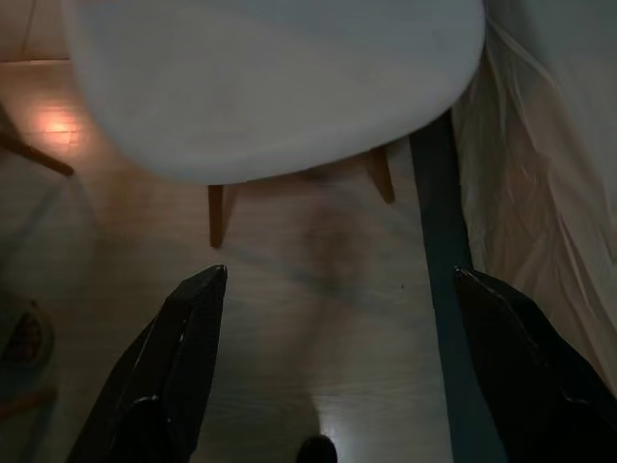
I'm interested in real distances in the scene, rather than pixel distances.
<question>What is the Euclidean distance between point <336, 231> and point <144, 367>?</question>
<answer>71.7 cm</answer>
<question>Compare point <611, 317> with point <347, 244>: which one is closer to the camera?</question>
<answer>point <611, 317></answer>
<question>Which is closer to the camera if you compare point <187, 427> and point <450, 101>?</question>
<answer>point <187, 427></answer>
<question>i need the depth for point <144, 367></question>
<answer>6.9 cm</answer>
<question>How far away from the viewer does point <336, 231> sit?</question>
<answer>78.1 cm</answer>
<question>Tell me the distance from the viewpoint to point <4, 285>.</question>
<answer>81.1 cm</answer>
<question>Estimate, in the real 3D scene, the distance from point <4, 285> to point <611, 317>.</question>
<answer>101.1 cm</answer>
